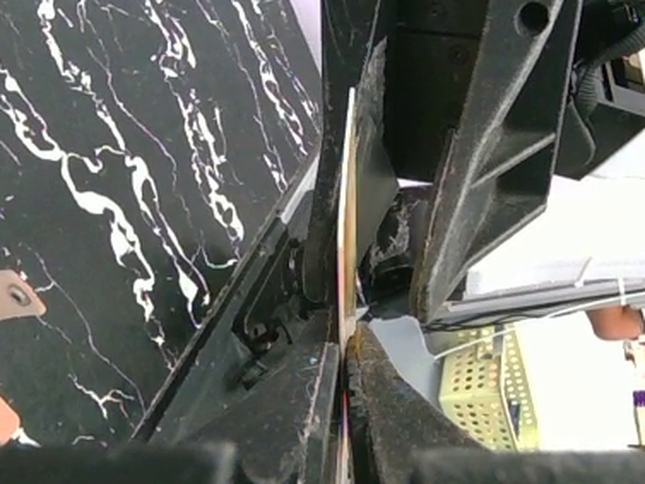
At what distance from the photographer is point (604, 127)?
0.306 m

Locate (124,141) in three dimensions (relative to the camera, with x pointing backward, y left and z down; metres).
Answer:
(-0.393, 0.114, -0.058)

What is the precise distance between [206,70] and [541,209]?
0.344m

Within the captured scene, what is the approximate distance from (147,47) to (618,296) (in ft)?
1.773

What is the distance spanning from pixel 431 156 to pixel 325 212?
0.066 metres

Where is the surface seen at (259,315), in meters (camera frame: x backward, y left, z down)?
(-0.477, 0.044, 0.052)

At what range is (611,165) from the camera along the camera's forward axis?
0.343 metres

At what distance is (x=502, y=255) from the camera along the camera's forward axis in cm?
46.2

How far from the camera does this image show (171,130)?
1.437 ft

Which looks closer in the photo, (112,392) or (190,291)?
(112,392)

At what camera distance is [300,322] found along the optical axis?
52.5 cm

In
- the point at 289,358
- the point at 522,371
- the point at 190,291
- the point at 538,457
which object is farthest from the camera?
the point at 522,371

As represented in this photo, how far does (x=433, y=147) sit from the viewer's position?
21.5 centimetres

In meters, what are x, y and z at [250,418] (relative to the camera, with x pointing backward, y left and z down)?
(-0.090, 0.010, 0.024)

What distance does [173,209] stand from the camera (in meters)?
0.423

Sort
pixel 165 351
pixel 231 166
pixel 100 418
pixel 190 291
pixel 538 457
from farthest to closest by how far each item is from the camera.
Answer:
1. pixel 231 166
2. pixel 190 291
3. pixel 165 351
4. pixel 100 418
5. pixel 538 457

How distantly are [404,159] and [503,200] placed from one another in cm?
3.6

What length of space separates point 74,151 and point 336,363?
0.931ft

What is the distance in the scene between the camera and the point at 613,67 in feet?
1.002

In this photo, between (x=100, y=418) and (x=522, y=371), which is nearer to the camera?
(x=100, y=418)

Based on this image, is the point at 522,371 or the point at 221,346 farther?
the point at 522,371

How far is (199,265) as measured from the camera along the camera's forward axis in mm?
436
